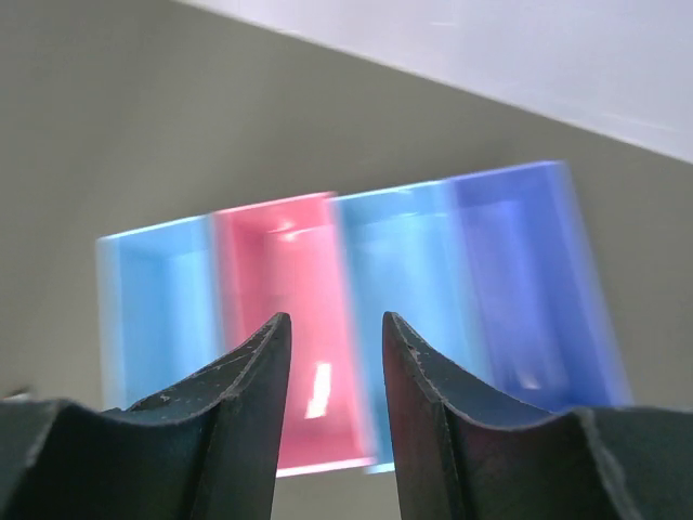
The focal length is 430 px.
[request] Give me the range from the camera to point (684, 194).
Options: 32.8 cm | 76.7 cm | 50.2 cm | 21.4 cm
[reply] 32.8 cm
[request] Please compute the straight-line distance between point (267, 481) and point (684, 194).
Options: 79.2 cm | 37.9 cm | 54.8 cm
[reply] 37.9 cm
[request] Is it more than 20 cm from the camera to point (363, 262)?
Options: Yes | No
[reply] Yes
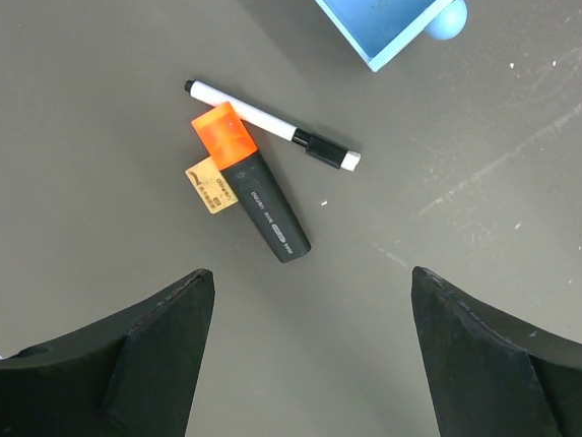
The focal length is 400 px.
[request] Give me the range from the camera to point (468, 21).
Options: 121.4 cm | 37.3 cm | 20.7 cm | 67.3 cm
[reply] 20.7 cm
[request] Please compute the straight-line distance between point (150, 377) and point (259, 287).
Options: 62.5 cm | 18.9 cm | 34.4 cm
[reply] 18.9 cm
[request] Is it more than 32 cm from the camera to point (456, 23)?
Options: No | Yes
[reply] No
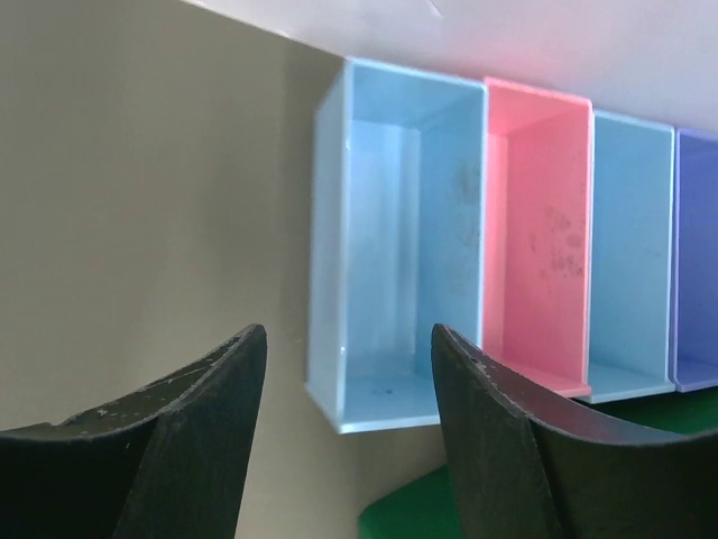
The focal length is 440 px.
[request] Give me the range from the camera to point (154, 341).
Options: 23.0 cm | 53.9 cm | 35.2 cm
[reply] 23.0 cm
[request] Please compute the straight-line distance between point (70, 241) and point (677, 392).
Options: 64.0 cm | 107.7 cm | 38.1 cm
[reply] 38.1 cm
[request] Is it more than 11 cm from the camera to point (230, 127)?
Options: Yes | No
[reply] Yes
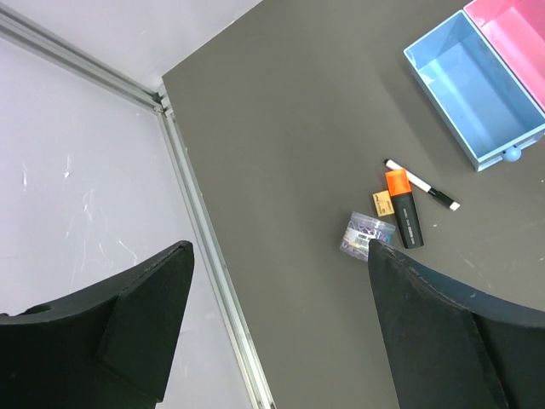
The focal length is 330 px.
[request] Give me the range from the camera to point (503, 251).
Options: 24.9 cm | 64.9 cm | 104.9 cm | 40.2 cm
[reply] 40.2 cm
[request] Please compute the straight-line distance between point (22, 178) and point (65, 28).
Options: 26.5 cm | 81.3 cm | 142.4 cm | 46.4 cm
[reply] 26.5 cm
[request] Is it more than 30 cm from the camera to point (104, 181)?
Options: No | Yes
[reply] Yes
